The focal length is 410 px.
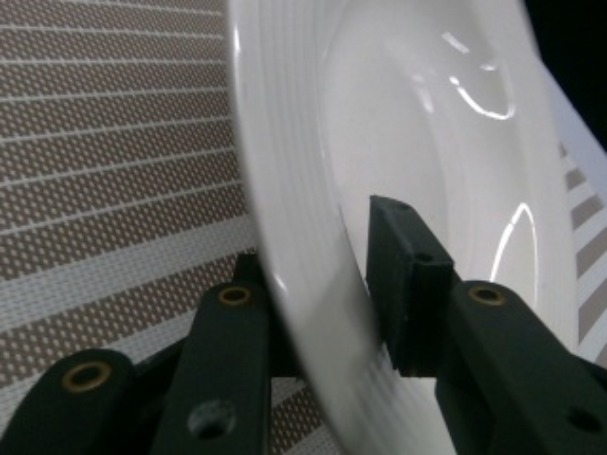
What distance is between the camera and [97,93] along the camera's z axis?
0.420 ft

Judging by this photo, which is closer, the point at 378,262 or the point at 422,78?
the point at 378,262

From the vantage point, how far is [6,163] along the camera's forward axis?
10.6 centimetres

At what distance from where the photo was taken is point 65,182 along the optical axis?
0.111 meters

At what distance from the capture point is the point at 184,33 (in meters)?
0.162

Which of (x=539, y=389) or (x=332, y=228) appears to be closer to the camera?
(x=539, y=389)

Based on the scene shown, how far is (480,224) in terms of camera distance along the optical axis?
0.185 metres

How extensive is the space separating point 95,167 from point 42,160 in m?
0.013

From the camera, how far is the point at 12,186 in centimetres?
10.4

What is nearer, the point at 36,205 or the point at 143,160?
the point at 36,205

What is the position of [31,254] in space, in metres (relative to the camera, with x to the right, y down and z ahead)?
(-0.068, 0.007, 0.100)

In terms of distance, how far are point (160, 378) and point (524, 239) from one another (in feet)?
0.576

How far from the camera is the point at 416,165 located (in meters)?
0.175

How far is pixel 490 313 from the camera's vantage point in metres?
0.068

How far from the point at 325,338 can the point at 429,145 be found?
0.127 m

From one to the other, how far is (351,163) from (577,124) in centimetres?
30.5

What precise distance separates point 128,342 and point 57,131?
0.064 m

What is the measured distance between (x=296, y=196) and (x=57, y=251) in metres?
0.067

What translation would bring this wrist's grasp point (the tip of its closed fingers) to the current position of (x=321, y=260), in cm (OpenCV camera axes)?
(-0.4, 0.4, -3.1)

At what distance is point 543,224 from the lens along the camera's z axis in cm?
19.5

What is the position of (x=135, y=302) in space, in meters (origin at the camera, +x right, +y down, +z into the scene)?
(-0.045, 0.020, 0.108)

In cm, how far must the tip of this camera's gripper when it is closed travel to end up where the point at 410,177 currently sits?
7.5

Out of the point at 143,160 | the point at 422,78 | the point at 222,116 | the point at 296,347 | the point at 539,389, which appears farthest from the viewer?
the point at 422,78

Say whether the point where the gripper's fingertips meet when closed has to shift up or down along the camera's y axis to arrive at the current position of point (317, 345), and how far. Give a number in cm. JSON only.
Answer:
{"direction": "down", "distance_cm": 2.0}

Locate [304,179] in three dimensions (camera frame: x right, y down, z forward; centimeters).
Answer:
(0.0, -1.0, 8.2)

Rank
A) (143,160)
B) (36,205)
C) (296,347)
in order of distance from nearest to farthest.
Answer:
(296,347)
(36,205)
(143,160)

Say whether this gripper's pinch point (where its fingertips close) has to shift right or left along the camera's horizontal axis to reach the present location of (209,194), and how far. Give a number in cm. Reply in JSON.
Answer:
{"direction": "left", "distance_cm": 3.8}
